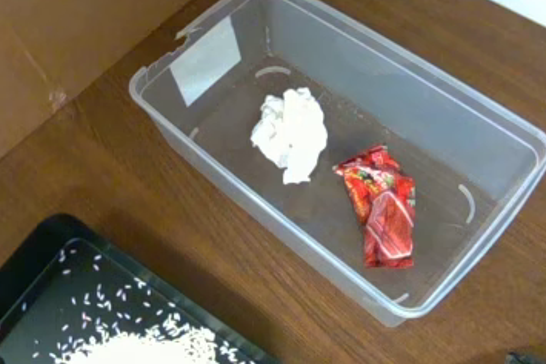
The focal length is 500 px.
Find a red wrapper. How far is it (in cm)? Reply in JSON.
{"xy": [379, 186], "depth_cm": 44.1}
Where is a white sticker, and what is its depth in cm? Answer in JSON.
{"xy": [213, 56], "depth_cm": 50.7}
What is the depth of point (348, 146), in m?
0.503
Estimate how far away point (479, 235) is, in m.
0.352
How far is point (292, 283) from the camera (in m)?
0.447
